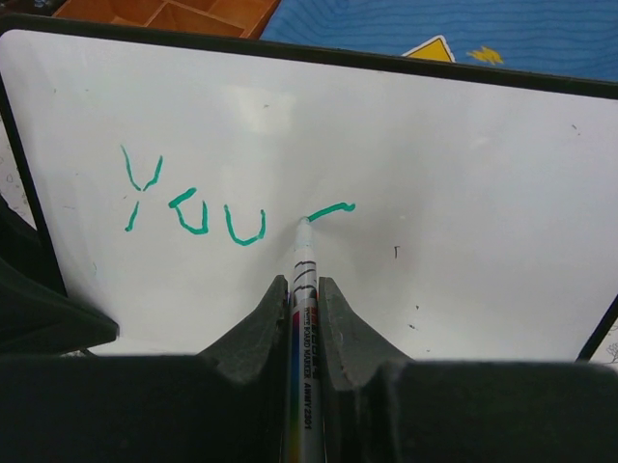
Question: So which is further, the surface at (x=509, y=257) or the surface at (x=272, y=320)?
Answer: The surface at (x=509, y=257).

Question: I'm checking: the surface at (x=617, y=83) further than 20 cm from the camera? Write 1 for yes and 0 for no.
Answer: 0

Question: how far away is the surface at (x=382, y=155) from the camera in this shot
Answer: 17.2 cm.

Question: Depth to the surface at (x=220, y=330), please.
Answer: 24.4 cm.

